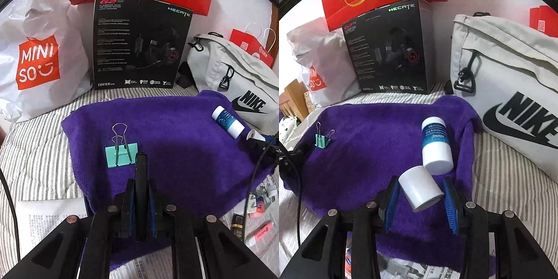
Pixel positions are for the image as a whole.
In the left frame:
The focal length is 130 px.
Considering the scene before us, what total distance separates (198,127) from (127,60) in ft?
0.68

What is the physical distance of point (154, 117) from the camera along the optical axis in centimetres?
23.1

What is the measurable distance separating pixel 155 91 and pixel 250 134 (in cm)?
24.1

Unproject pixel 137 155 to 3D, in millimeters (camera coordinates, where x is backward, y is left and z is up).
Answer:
(-122, 1, -15)

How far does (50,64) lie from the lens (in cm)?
14.8

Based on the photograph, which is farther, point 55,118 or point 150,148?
point 55,118

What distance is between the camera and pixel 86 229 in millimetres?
59

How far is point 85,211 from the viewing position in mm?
127

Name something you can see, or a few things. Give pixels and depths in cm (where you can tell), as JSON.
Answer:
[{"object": "purple cloth", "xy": [174, 137], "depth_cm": 21.1}, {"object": "teal binder clip", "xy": [121, 154], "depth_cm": 16.3}, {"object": "Miniso bag", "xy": [35, 64]}, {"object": "dark tube", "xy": [238, 225], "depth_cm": 11.3}, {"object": "flat black bar", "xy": [141, 171], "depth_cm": 11.2}, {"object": "blue-and-white bottle", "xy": [227, 122], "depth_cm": 22.7}]

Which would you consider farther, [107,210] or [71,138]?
[71,138]

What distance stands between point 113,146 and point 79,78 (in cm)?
18.4

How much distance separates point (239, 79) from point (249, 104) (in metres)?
0.07

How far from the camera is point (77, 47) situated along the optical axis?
0.585ft

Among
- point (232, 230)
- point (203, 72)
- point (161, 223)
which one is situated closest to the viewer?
point (161, 223)

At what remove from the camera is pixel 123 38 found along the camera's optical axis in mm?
212

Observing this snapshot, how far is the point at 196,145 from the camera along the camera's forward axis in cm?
20.6

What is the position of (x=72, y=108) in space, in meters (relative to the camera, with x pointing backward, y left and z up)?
(-0.246, 0.141, 0.068)

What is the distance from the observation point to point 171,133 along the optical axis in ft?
0.71
